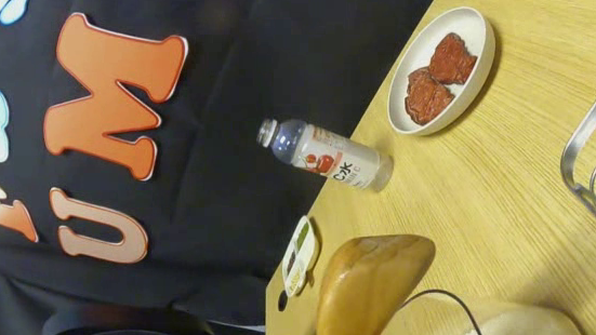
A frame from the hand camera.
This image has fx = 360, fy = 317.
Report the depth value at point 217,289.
Approx. 1.143 m.
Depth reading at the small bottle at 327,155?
Approx. 0.465 m.
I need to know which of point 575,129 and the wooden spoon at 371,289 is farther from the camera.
Point 575,129.
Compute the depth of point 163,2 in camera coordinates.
Approx. 0.569 m.
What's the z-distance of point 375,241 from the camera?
Approx. 0.098 m.
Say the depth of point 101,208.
Approx. 0.859 m.
